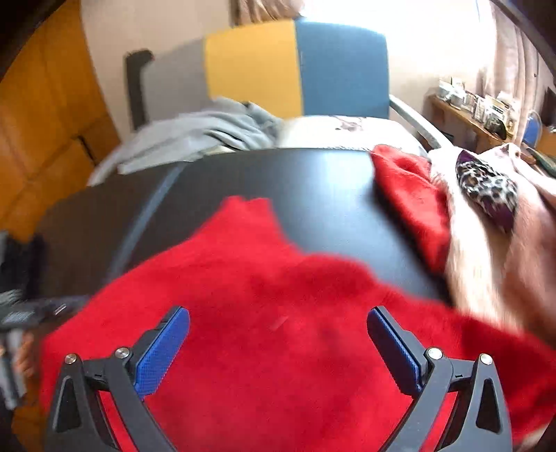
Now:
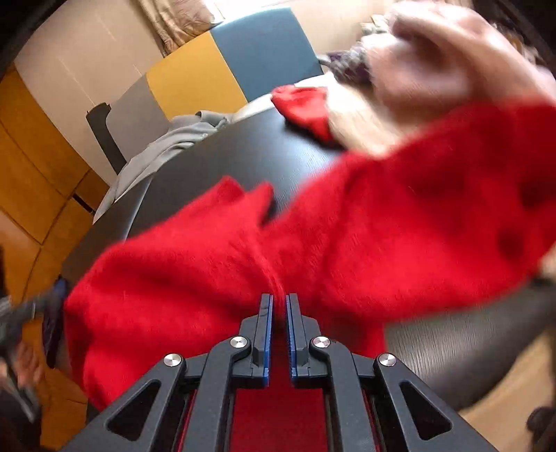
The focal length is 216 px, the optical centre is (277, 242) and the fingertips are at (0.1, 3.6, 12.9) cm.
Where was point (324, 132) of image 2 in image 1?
[434, 257]
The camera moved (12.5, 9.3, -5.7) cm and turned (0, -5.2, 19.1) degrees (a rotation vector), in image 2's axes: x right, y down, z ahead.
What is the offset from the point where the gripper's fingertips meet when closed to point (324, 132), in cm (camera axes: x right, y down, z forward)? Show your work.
Match in image 1: (434, 257)
Lens distortion: too large to triangulate
Depth by eye: about 23.2 cm
Right of the camera: about 5.7 cm
Down from the camera: about -13.3 cm
Offset = (right, down, depth) - fingertips = (5.7, -13.3, 23.2) - (0.1, 3.6, 12.9) = (5.6, -16.9, 10.3) cm
Would closing now pinch that exact spot? no
